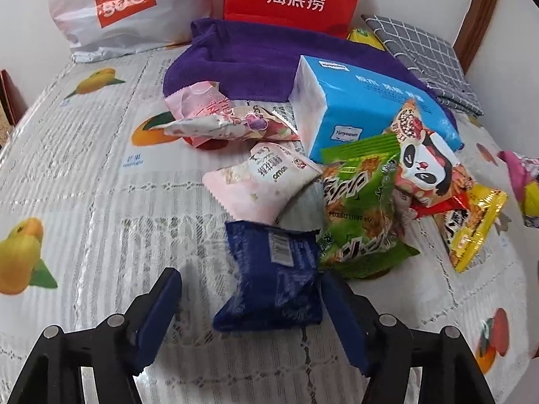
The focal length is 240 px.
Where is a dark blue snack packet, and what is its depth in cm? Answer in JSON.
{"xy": [276, 295], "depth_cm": 9.9}
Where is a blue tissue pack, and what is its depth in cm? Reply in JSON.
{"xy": [339, 103], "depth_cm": 14.2}
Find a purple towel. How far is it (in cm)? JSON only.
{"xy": [219, 57], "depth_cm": 22.6}
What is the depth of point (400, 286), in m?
0.130
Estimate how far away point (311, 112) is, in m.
0.167
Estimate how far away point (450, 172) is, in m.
0.119
